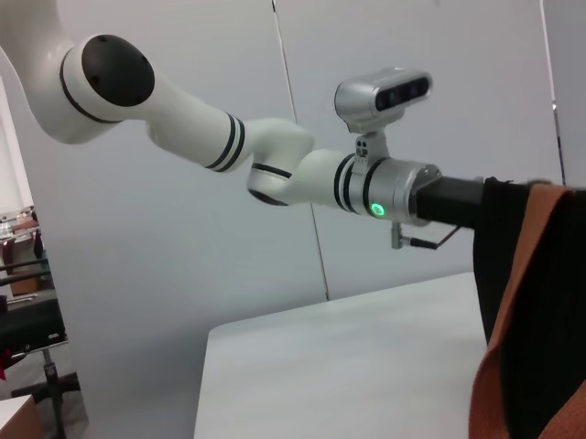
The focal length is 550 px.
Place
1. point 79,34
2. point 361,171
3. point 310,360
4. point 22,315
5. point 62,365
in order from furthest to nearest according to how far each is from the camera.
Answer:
1. point 62,365
2. point 22,315
3. point 79,34
4. point 310,360
5. point 361,171

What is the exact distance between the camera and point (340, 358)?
608mm

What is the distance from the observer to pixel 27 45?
42.4 cm

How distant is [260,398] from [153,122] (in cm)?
27.9

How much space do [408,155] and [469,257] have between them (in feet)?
0.625

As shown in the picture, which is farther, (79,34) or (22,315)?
(22,315)

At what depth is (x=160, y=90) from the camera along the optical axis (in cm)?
45.9

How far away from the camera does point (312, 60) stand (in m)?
0.812

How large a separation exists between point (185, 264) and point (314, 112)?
29.6 cm

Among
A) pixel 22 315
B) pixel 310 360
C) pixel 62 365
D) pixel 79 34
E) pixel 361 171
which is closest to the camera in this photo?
pixel 361 171

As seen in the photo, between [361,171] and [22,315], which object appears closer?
[361,171]

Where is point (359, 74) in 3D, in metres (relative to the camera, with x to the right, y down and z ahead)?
(0.089, -0.217, 0.824)

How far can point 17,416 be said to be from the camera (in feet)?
2.185

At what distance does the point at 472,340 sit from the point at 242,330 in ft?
1.031

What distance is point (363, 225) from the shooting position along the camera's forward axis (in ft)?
2.799

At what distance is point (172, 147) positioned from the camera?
1.633 feet

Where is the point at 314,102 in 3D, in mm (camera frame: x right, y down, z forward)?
(23, -175, 820)

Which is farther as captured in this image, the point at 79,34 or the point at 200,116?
the point at 79,34

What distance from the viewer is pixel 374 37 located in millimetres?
821

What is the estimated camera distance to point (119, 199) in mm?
797

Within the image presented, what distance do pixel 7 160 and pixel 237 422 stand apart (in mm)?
2290

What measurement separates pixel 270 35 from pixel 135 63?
402 mm

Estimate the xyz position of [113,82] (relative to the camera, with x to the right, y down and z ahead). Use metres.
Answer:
(-0.141, -0.106, 0.426)
